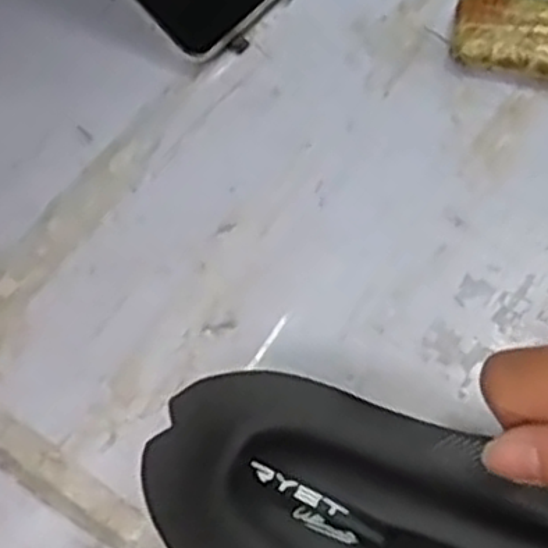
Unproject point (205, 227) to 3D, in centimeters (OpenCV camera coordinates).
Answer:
(-2.8, -2.0, 38.9)

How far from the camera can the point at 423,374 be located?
0.357 metres

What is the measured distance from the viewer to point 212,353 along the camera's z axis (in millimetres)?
367

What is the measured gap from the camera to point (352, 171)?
1.282 feet

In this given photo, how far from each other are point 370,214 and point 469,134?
0.059 meters

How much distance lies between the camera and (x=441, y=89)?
40.1 centimetres

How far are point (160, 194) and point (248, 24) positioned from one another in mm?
93

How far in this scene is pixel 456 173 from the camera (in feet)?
1.275

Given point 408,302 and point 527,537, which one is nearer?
point 527,537

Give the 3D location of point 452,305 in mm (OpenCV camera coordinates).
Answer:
(73, 13, 365)

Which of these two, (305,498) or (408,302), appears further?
(408,302)

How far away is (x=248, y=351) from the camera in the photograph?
36.7cm

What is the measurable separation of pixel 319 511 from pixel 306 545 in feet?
0.037

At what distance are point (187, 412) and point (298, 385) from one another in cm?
3.8

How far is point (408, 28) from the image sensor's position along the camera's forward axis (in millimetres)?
416

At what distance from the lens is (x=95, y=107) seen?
41.7 centimetres

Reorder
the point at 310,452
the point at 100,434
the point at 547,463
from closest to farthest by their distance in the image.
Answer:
the point at 547,463 < the point at 310,452 < the point at 100,434

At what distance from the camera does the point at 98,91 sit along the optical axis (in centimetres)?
41.9

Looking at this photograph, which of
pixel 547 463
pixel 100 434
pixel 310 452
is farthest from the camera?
pixel 100 434

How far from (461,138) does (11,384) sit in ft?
0.685

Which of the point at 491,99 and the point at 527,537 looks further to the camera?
the point at 491,99

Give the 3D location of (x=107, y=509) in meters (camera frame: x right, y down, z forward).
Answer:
(-0.059, 0.086, 0.352)

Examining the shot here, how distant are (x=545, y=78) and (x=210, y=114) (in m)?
0.151
